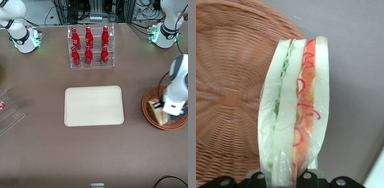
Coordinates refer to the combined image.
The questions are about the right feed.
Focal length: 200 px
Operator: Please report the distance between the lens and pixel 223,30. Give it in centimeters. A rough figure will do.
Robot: 31 cm.
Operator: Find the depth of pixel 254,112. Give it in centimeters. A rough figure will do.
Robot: 33 cm.
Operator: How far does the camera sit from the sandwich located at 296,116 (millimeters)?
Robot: 136 mm.
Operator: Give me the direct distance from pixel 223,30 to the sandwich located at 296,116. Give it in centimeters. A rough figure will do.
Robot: 23 cm.
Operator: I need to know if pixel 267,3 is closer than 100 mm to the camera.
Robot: No.
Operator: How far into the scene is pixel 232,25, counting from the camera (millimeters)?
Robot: 303 mm.
